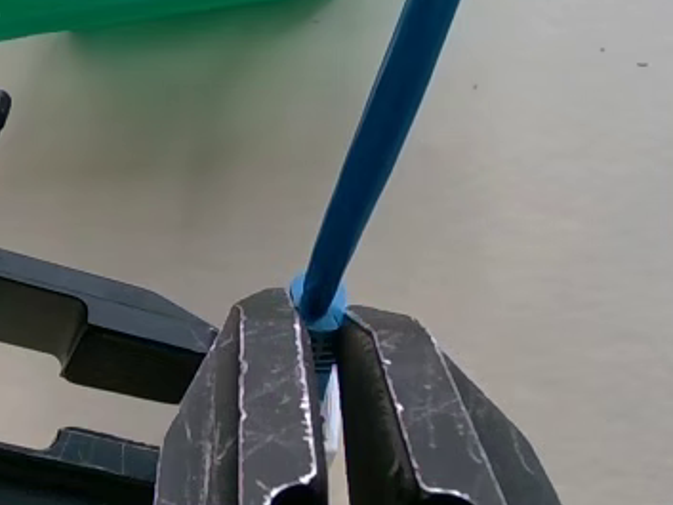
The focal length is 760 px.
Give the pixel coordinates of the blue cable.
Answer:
(395,100)

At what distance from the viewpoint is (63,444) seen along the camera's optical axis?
0.112 m

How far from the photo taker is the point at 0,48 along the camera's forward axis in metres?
0.244

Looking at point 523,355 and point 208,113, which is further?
point 208,113

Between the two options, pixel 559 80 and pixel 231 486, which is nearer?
pixel 231 486

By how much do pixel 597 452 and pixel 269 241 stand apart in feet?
0.281

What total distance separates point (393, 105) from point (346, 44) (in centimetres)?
12.5

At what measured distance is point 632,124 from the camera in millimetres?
170

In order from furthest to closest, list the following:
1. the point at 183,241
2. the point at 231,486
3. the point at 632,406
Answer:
the point at 183,241 > the point at 632,406 > the point at 231,486

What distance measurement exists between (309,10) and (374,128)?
0.459 feet

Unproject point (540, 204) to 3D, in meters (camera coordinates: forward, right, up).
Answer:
(0.168, 0.043, 0.010)

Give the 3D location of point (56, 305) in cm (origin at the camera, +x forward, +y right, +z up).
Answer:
(13.2, -5.1, -1.0)

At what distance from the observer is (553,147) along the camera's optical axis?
0.567 feet

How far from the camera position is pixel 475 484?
0.065 meters

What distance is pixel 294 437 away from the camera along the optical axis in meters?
0.067

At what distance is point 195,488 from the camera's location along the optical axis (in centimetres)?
6.2

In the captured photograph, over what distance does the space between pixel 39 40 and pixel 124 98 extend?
0.049 metres

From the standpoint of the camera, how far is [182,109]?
0.686 ft
